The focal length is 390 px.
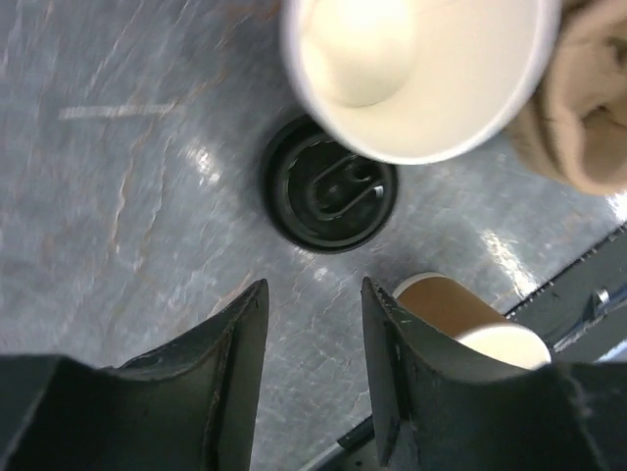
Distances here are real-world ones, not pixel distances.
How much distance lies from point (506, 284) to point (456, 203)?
0.093 meters

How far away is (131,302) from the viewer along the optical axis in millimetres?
270

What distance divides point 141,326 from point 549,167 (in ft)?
0.936

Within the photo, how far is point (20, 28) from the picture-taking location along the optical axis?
0.200 metres

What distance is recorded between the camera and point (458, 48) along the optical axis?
0.555 feet

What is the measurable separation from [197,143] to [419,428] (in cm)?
21.5

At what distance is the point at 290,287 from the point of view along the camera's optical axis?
287 mm

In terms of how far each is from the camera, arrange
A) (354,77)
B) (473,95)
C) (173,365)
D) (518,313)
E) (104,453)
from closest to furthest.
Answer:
1. (104,453)
2. (173,365)
3. (473,95)
4. (354,77)
5. (518,313)

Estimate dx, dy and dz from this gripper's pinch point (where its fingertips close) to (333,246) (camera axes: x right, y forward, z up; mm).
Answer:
(11, 96, 12)

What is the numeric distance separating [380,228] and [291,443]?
8.93 inches

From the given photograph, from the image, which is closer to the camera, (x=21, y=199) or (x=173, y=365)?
(x=173, y=365)

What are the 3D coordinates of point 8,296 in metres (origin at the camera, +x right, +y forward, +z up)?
(-0.208, 0.254, -0.040)

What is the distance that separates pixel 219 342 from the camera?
0.084 metres

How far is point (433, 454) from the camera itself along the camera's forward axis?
0.213ft

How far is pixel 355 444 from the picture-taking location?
1.185 ft

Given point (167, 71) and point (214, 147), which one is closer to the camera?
point (167, 71)

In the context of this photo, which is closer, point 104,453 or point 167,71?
point 104,453

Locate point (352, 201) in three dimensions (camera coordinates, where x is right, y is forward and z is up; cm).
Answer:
(2.0, 23.5, 2.2)

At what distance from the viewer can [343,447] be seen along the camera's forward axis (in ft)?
1.189

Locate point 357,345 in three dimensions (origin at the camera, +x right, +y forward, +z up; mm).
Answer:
(31, 319, -90)

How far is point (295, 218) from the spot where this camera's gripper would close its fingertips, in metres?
0.092

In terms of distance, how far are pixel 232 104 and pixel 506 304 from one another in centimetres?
27.2

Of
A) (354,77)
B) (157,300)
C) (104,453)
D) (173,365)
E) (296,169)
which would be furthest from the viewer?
(157,300)

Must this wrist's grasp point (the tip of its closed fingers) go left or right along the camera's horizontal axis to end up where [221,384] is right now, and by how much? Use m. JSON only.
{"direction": "left", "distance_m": 0.018}

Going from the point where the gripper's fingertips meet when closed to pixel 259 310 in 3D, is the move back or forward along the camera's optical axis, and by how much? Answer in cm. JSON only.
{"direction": "back", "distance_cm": 2.9}

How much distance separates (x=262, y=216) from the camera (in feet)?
0.860

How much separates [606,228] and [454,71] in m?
0.244
